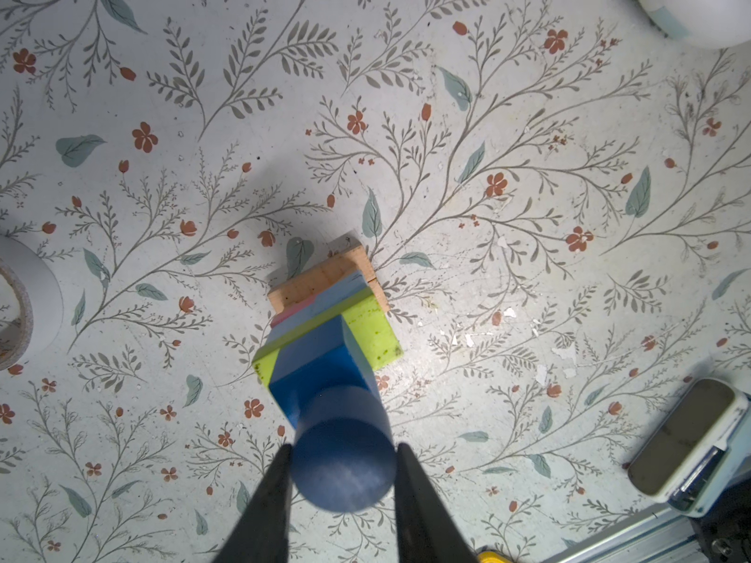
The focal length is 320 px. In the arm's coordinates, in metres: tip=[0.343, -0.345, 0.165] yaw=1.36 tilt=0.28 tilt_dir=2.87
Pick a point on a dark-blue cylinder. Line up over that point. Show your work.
Dark-blue cylinder: at (343, 473)
Where the gripper would land: (340, 464)
Error right in the picture ≈ 0.001 m
Error up in the picture ≈ 0.002 m
Picture right, in the arm's axes = (cos(yaw), sin(yaw)) = (cos(1.36), sin(1.36)) = (0.209, 0.978)
Picture up, in the arm's axes = (-sin(yaw), cos(yaw)) = (-0.978, 0.209)
Move = error right × picture right + error up × picture up = 0.001 × (0.209, 0.978) + 0.002 × (-0.978, 0.209) = (-0.002, 0.001) m
Target = tip + move = (0.343, -0.345) + (-0.002, 0.001) = (0.341, -0.344) m
Length of the move = √((-0.002)² + 0.001²) = 0.002 m
Already lined up (within 0.02 m)? 0.002 < 0.02, so yes
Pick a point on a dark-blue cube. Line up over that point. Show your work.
Dark-blue cube: at (311, 376)
Where the gripper would land: (340, 464)
Error right in the picture ≈ -0.009 m
Error up in the picture ≈ 0.019 m
Picture right, in the arm's axes = (cos(yaw), sin(yaw)) = (cos(1.36), sin(1.36)) = (0.209, 0.978)
Picture up, in the arm's axes = (-sin(yaw), cos(yaw)) = (-0.978, 0.209)
Move = error right × picture right + error up × picture up = -0.009 × (0.209, 0.978) + 0.019 × (-0.978, 0.209) = (-0.020, -0.005) m
Target = tip + move = (0.343, -0.345) + (-0.020, -0.005) = (0.323, -0.350) m
Length of the move = √((-0.020)² + (-0.005)²) = 0.021 m
Already lined up (within 0.02 m)? 0.021 ≥ 0.02, so no
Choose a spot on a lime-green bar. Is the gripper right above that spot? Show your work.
Lime-green bar: at (372, 331)
Where the gripper would land: (340, 464)
Error right in the picture ≈ 0.015 m
Error up in the picture ≈ 0.023 m
Picture right, in the arm's axes = (cos(yaw), sin(yaw)) = (cos(1.36), sin(1.36)) = (0.209, 0.978)
Picture up, in the arm's axes = (-sin(yaw), cos(yaw)) = (-0.978, 0.209)
Move = error right × picture right + error up × picture up = 0.015 × (0.209, 0.978) + 0.023 × (-0.978, 0.209) = (-0.019, 0.019) m
Target = tip + move = (0.343, -0.345) + (-0.019, 0.019) = (0.324, -0.326) m
Length of the move = √((-0.019)² + 0.019²) = 0.027 m
Lined up (within 0.02 m)? 0.027 ≥ 0.02, so no
